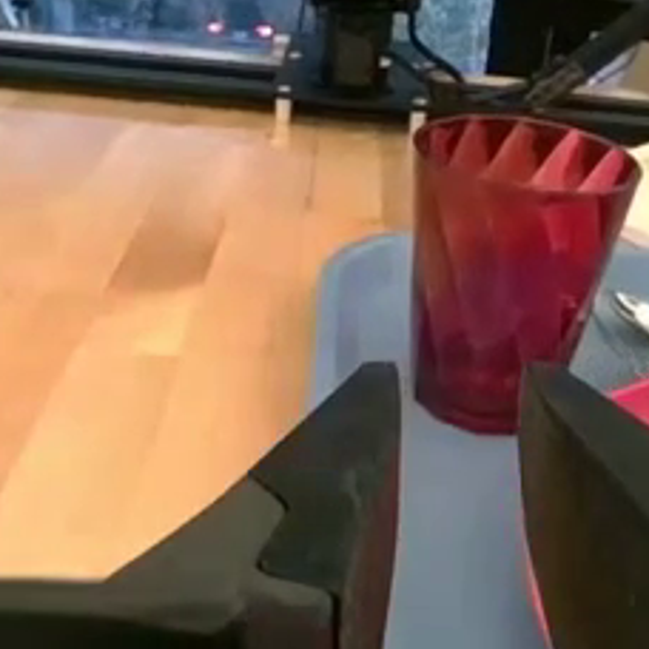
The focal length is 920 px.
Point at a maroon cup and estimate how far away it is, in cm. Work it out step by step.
Pixel: (485, 325)
Edges: (414, 274), (602, 274)
Size in pixels = 602 - 414 = 188 px
Physical size ≈ 7.4 cm
Distance from the camera = focal length × physical size / size in pixels = 920 × 7.4 / 188 = 36.2 cm
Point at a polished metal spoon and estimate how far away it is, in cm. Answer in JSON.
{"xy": [641, 314], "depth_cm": 47.3}
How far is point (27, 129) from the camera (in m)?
0.656
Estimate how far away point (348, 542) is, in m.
0.064
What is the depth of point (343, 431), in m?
0.084
